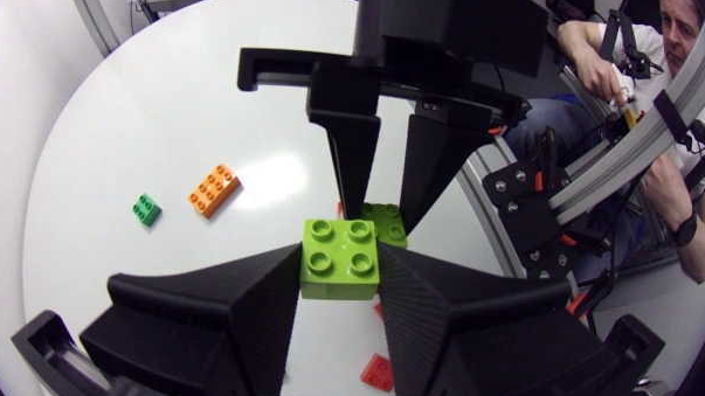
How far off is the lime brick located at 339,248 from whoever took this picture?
11.1 cm
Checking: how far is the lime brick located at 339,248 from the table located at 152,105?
46.9 cm
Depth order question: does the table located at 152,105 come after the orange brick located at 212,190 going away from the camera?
Yep
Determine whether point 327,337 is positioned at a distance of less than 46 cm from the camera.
Yep
